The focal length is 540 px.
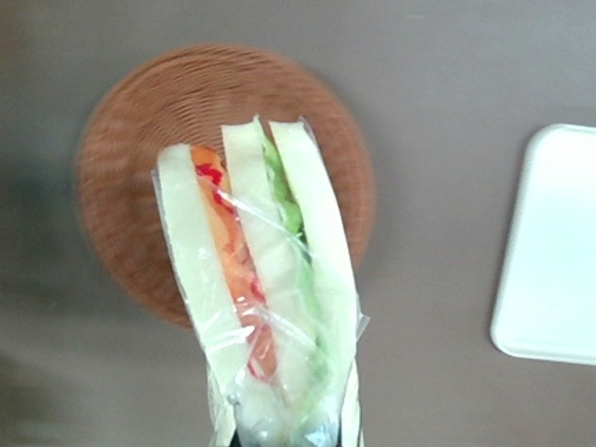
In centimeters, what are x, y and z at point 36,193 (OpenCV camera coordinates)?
(-28.5, -3.2, 60.5)

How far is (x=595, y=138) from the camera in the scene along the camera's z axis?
1.755 feet

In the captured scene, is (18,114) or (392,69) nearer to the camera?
(392,69)

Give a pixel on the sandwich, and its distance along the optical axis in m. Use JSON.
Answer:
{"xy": [259, 285], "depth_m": 0.162}

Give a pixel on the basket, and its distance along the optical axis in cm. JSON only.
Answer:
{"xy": [132, 173], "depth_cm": 58.1}

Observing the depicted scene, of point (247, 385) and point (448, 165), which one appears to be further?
point (448, 165)

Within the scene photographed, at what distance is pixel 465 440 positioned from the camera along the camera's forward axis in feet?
2.091

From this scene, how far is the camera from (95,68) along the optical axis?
1.859 feet

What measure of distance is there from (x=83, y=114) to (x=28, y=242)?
0.532 ft

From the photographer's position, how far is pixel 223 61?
19.87 inches

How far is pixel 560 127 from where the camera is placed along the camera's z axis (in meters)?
0.536

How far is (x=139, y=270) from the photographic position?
0.583 metres

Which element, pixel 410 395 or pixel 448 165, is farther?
pixel 410 395

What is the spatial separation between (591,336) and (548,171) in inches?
8.04

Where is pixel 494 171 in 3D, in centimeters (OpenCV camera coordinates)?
(20.9, -5.5, 55.5)

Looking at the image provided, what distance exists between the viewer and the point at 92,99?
57.5 centimetres

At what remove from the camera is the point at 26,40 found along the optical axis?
0.566m

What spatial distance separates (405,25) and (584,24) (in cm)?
17.5

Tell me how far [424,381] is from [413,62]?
1.193 ft
